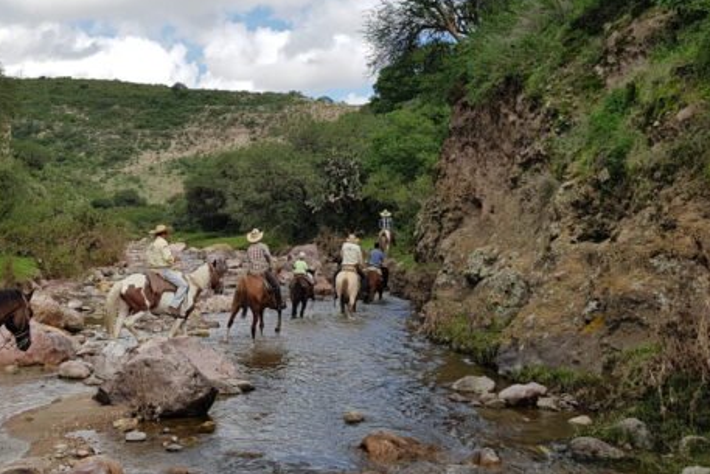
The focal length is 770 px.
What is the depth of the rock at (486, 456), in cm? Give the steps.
Opposite edges: (471, 457), (500, 457)
True span ≈ 32.2 cm
Span in pixels = 500 − 471 = 29 px
Depth = focal length × true span / span in pixels = 770 × 32.2 / 29 = 855.0 cm
